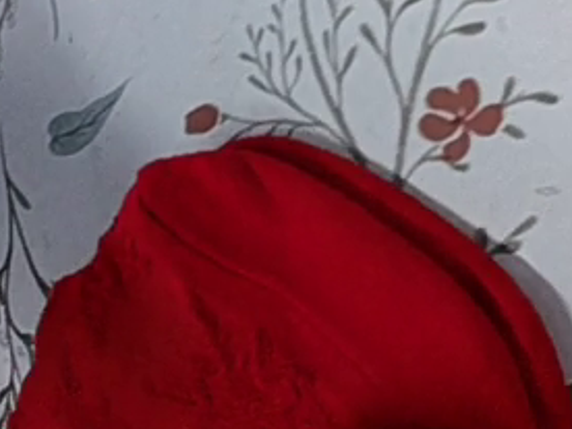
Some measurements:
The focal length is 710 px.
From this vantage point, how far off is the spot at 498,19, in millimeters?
around 102 millimeters
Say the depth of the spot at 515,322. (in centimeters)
around 9.4 centimeters
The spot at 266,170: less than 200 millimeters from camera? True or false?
true
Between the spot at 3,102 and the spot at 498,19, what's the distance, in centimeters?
around 12.3 centimeters
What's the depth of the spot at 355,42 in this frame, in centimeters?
around 11.5 centimeters
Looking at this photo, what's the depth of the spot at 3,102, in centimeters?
around 16.7 centimeters
